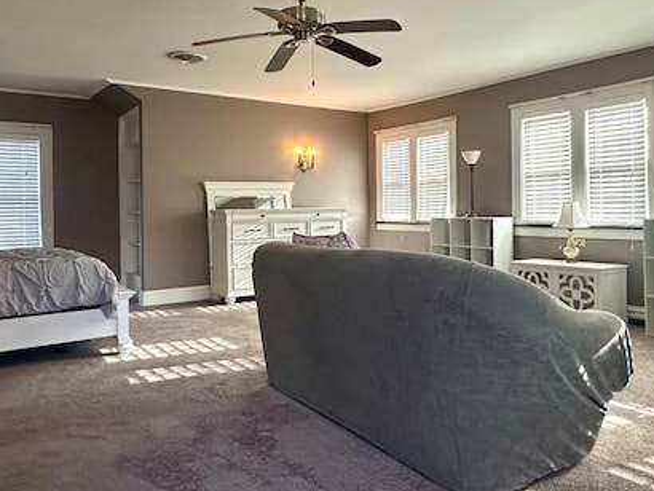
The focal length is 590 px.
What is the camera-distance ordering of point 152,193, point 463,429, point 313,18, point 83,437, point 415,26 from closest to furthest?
point 463,429 → point 83,437 → point 313,18 → point 415,26 → point 152,193

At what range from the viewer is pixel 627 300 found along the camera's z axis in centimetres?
516

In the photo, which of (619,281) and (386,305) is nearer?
(386,305)

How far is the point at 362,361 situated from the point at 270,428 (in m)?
0.70

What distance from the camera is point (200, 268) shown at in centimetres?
727

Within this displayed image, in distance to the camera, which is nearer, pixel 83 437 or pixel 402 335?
pixel 402 335

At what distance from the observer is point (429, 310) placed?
2.10m

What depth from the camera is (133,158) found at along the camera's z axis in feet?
24.3

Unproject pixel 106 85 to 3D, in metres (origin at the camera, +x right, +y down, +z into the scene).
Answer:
(-2.38, -1.75, 6.69)

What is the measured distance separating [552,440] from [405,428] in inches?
22.5

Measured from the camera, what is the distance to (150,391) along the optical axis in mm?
3654

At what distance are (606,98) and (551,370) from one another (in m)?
4.12

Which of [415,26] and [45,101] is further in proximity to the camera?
[45,101]

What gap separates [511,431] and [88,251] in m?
6.57

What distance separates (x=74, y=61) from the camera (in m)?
5.75

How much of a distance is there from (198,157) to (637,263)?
16.2 feet

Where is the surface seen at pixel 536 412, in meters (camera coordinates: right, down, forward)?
(0.77, 0.61, 2.09)

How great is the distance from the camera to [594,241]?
548cm

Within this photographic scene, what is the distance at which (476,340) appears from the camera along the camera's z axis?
1.99 metres

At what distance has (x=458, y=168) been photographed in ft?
22.9

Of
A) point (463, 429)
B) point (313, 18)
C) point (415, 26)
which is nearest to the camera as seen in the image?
point (463, 429)

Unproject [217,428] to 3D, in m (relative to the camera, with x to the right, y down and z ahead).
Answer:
(-0.53, 0.90, 2.98)

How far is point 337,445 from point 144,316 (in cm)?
399
